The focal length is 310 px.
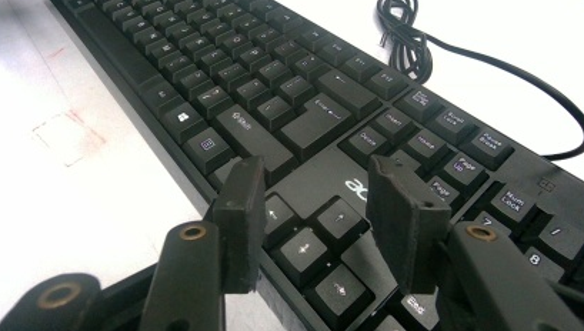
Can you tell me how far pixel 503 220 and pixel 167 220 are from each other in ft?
0.472

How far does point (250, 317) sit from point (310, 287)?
0.029 meters

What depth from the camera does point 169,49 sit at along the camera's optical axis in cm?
19.2

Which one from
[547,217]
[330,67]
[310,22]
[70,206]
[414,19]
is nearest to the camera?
[547,217]

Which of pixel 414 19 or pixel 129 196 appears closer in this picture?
pixel 129 196

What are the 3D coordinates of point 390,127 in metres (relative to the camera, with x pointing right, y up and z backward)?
(0.047, 0.018, -0.148)

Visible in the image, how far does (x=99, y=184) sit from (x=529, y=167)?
0.206 m

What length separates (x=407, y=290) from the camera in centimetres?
7.5

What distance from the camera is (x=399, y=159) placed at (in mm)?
139

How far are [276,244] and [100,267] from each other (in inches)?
3.07

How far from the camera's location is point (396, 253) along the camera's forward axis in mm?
80

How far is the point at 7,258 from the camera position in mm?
135

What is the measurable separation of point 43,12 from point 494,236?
1.151 feet

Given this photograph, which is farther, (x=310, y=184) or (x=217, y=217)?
(x=310, y=184)

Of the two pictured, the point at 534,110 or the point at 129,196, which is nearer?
the point at 129,196

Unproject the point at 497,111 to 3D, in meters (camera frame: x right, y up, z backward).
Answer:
(0.126, 0.033, -0.190)

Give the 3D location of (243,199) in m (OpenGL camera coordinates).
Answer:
(-0.012, -0.008, -0.076)

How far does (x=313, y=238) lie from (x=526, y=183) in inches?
3.79

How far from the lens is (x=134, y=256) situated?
0.444 ft

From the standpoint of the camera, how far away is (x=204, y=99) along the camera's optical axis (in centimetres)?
16.4

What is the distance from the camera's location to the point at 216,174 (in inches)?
5.39

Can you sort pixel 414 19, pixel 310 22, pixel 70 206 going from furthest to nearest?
pixel 414 19
pixel 310 22
pixel 70 206

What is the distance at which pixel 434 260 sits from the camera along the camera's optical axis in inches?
2.81
